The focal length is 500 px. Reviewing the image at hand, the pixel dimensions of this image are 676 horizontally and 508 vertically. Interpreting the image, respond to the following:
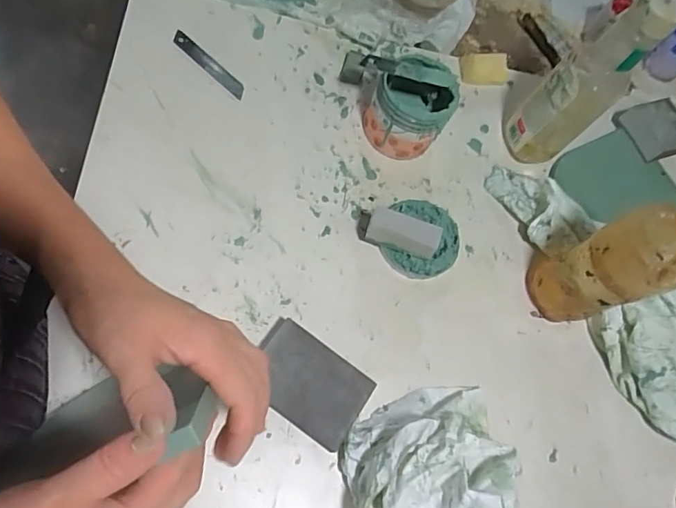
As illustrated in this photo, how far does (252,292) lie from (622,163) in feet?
1.58

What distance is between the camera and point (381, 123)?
52.2 cm

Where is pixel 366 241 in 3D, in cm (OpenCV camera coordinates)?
(2.9, -1.2, 50.2)

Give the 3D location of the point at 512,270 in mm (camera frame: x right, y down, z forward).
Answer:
(188, 19, 540)

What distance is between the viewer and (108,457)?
0.747ft

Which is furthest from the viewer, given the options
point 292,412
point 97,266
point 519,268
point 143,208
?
point 519,268

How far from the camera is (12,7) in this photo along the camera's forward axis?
1.61 metres

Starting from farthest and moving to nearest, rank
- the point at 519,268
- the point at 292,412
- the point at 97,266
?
the point at 519,268 > the point at 292,412 > the point at 97,266

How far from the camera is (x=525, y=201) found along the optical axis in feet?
1.84

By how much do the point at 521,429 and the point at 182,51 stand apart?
0.52m

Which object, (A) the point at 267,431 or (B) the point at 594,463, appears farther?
(B) the point at 594,463

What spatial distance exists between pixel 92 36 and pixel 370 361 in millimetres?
1636

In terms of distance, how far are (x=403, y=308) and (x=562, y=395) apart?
0.18m

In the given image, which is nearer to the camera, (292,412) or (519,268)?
(292,412)

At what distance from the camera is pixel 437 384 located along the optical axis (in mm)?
472

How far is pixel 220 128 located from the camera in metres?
0.52

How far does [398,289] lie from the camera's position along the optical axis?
0.50 metres

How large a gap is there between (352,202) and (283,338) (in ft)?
0.55

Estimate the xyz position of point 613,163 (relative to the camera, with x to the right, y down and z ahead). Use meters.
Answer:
(0.339, -0.111, 0.627)

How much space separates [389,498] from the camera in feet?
1.21

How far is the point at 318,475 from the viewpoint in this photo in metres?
0.42

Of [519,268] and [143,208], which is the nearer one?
[143,208]

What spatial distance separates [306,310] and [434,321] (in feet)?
0.42
